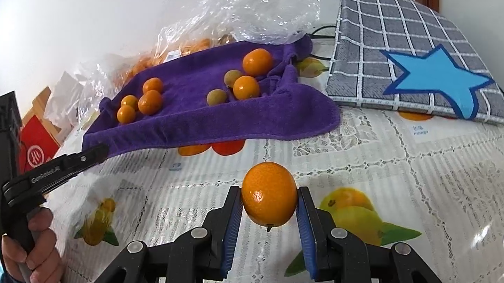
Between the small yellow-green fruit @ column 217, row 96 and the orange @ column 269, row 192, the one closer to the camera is the orange.
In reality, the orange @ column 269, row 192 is 2.9 centimeters wide.
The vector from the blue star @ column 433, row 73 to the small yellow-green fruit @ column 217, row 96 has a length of 26.9 centimeters.
